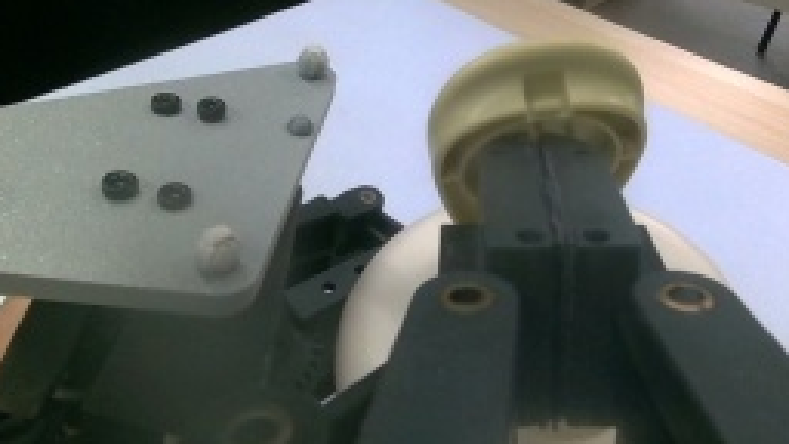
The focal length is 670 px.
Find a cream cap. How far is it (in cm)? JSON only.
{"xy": [537, 109], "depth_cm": 10.3}
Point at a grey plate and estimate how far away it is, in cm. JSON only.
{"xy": [84, 186], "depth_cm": 8.6}
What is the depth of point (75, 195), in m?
0.085
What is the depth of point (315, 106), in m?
0.117
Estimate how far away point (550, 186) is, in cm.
9.0
